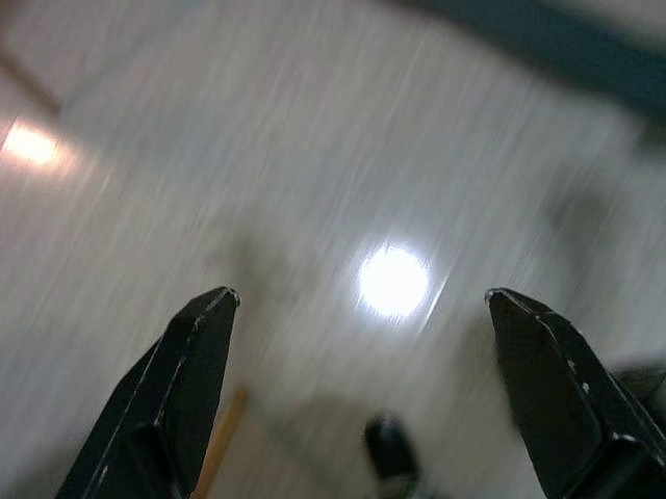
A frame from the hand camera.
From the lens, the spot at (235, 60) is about 69.9cm away.
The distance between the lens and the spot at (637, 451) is 6.4cm.
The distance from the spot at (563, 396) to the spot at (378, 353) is 62.4cm.
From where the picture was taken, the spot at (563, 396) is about 7.6cm away.
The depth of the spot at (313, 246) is 68.9cm.
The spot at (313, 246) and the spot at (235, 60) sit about 33.5cm from each other.
